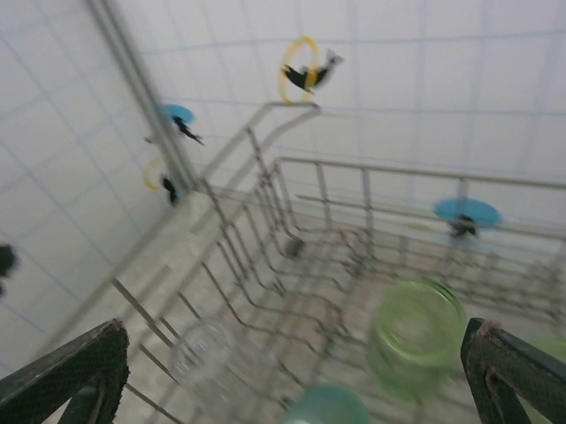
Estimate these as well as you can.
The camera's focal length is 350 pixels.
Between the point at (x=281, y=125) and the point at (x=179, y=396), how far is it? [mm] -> around 415 mm
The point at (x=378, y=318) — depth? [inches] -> around 10.0 in
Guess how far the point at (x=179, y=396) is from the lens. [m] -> around 0.425 m
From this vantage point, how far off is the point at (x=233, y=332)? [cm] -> around 33.0 cm
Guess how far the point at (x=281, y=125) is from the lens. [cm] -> around 56.7 cm
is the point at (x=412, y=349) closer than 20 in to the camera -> yes
